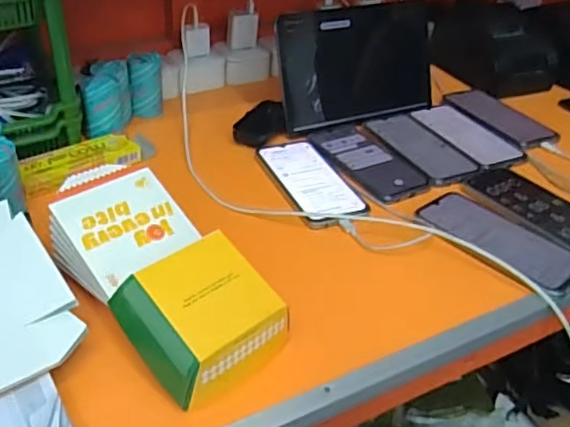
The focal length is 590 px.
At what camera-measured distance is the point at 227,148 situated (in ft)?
2.520

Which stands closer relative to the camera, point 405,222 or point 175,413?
point 175,413

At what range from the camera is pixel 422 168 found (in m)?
0.760

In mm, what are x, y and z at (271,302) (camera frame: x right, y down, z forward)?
(-11, 70, 475)

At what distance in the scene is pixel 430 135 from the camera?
836 mm

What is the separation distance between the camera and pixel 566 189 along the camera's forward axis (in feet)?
2.438

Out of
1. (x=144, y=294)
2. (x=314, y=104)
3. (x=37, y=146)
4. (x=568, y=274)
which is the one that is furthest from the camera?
(x=314, y=104)

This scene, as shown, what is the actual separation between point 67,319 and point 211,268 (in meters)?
0.123

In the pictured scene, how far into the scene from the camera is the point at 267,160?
74.4 centimetres

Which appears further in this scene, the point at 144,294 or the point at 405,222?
the point at 405,222

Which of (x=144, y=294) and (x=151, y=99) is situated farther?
(x=151, y=99)

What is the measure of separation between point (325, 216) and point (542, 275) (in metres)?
0.224

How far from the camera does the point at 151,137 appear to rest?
794 mm

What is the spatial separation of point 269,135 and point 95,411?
45.2 centimetres

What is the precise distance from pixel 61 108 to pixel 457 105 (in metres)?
0.576

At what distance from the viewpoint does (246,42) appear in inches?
37.20

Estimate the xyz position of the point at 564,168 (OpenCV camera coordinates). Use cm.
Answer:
(35.7, -5.9, 78.6)

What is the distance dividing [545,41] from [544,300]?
1.921 ft

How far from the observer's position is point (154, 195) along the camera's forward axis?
0.563 metres

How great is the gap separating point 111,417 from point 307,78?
0.520 metres

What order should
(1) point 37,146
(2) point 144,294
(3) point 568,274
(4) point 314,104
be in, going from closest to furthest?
(2) point 144,294 < (3) point 568,274 < (1) point 37,146 < (4) point 314,104

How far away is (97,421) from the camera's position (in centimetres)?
44.5

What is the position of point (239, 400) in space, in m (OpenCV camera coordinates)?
(-0.037, 0.150, 0.482)
